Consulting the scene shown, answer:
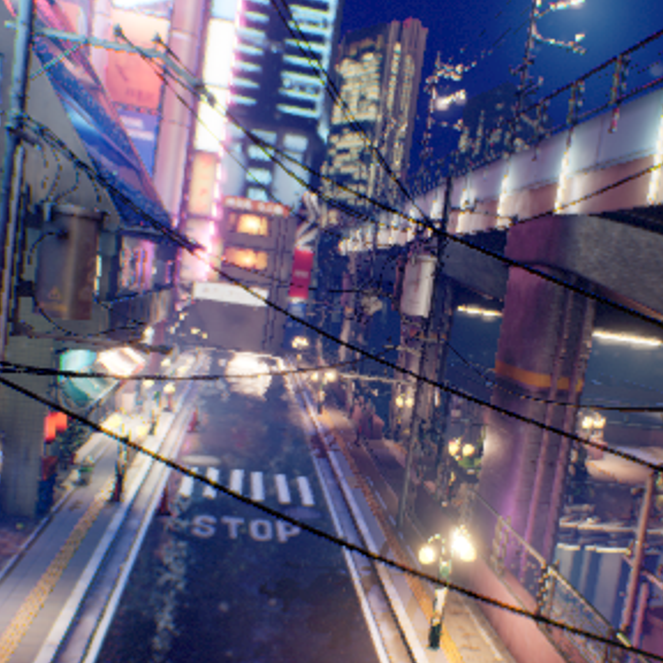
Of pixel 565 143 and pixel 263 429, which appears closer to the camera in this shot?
pixel 565 143

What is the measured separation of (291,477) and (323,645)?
11.8 metres

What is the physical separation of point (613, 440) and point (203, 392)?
74.4ft

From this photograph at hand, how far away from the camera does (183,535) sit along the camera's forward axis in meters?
19.0

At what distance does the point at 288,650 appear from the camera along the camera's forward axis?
44.9 feet

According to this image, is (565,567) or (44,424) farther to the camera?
(565,567)

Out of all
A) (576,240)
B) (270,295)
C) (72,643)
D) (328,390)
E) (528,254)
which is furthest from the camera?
(270,295)

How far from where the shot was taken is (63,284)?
36.0 ft

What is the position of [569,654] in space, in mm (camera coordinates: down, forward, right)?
(5289, 11467, 3914)

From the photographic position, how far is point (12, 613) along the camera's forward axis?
13665 mm

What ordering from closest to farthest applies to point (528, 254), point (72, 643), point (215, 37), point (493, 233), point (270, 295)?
point (72, 643) → point (528, 254) → point (493, 233) → point (215, 37) → point (270, 295)

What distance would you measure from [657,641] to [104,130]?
73.4ft

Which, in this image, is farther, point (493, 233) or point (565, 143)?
point (493, 233)

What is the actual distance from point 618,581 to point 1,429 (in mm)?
22939

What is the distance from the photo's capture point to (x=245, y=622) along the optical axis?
14.6 meters

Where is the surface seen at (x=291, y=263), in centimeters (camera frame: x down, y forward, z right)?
(-579, 6564, -316)

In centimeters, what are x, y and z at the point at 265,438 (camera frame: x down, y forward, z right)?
(460, 3136, -259)

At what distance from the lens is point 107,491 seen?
2118 centimetres

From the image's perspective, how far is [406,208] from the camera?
41888 mm

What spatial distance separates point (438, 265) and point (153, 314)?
11589 mm

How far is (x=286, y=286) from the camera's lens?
215ft

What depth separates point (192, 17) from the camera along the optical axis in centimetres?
3878

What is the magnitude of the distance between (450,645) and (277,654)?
11.0ft
